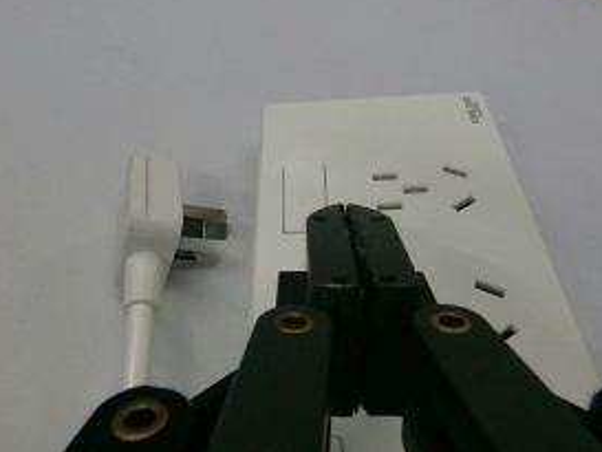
At what distance from the camera does pixel [87, 316] appear in meters? Digits only.
0.16

Pixel [188, 25] to pixel [87, 316], how far in meters? Digits only.
0.18

Say the depth of pixel [188, 25]. Report lengths in meters. Digits only.
0.27

